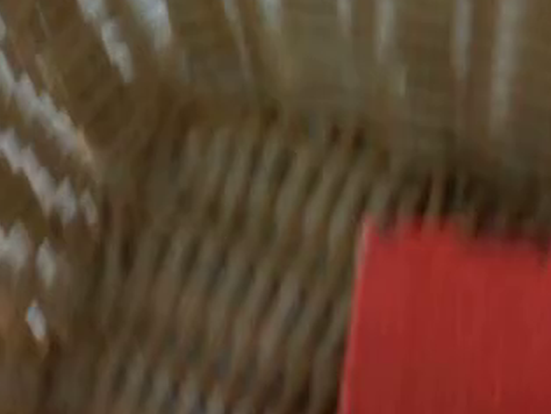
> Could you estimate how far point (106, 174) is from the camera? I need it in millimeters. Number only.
218
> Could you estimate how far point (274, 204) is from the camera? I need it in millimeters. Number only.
218
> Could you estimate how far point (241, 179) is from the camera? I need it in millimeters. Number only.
221
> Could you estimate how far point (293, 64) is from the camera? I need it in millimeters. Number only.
216
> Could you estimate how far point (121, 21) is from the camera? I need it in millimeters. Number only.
206
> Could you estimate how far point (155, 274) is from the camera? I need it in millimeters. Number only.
217
